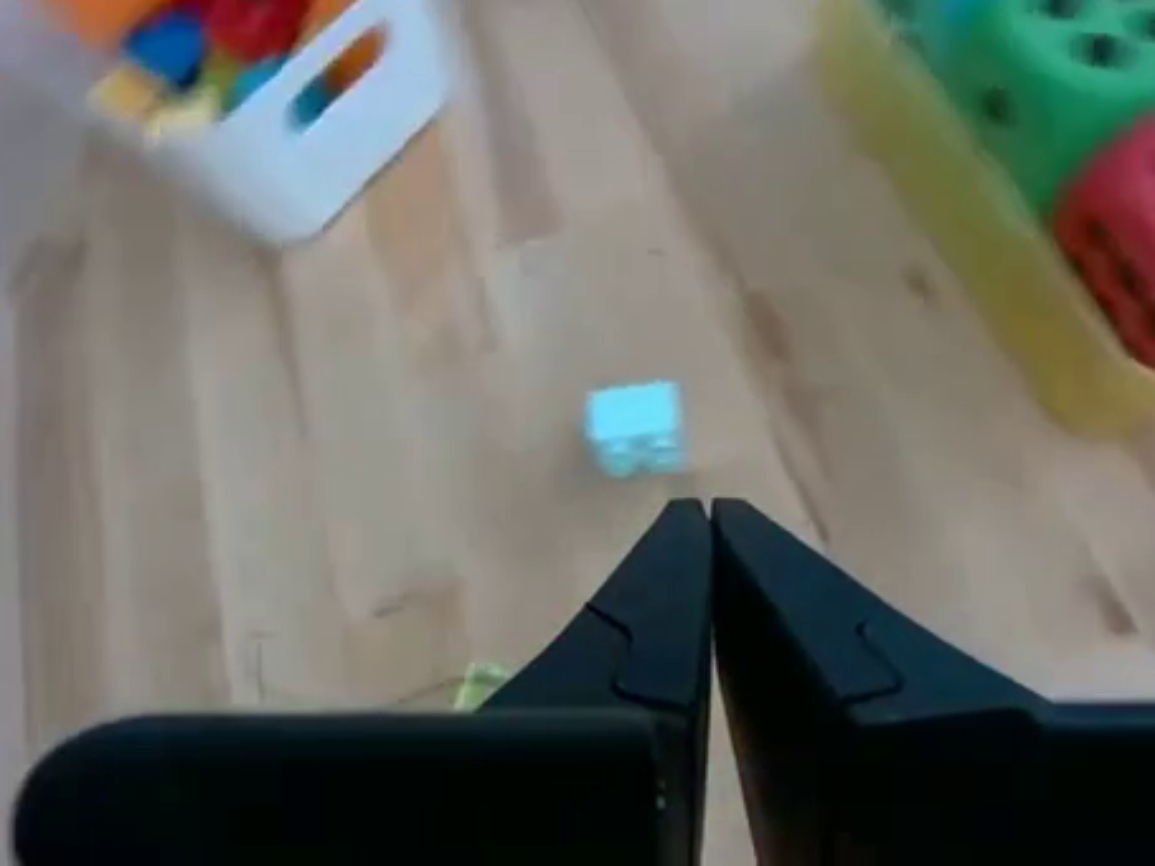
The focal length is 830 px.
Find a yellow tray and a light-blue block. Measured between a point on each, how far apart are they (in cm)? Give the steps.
Yellow tray: at (1100, 392), depth ≈ 27.6 cm
Light-blue block: at (633, 412), depth ≈ 29.7 cm
Gap in the image plane ≈ 15.7 cm
Depth gap = 29.7 − 27.6 = 2.1 cm
Total distance = √(gap in the image plane² + depth gap²) = √(15.7² + 2.1²) = 15.8 cm
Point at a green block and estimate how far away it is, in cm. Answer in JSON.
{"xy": [1100, 31], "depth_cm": 28.5}
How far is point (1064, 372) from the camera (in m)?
0.289
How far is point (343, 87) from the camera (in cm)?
35.0
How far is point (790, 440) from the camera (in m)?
0.321
